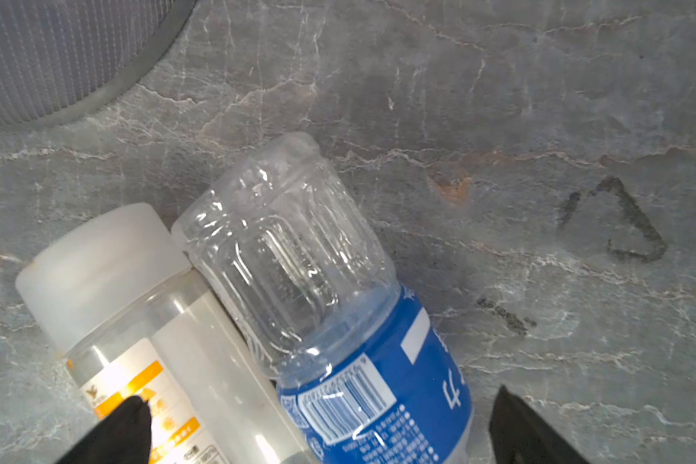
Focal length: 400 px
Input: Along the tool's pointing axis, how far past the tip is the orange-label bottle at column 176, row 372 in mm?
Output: roughly 39 mm
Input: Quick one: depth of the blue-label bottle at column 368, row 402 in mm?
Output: roughly 130 mm
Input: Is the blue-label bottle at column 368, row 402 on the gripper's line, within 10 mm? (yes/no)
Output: no
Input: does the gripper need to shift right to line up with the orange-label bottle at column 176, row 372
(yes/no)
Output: no
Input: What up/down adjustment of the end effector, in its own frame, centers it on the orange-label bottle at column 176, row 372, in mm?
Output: 31 mm down
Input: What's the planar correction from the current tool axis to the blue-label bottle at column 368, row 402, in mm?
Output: 17 mm right, 29 mm down
